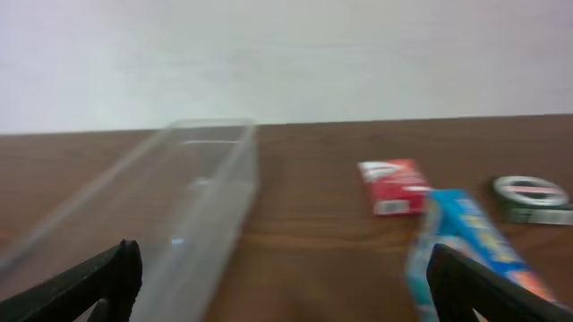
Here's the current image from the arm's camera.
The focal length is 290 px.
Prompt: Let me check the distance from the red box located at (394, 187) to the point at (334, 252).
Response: I'd say 10.7 centimeters.

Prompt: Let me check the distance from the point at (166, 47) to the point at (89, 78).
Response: I'd say 20.3 centimeters.

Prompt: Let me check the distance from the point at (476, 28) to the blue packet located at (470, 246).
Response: I'd say 45.7 centimeters.

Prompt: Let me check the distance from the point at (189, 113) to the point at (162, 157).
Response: I'd say 27.9 centimeters.

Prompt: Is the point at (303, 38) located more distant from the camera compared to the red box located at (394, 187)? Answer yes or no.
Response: Yes.

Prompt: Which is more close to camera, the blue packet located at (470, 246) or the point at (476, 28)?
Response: The blue packet located at (470, 246), by the look of it.

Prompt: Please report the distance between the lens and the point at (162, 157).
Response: The depth is 37.1 centimeters.

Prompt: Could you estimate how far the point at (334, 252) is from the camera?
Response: 30.8 centimeters, roughly.

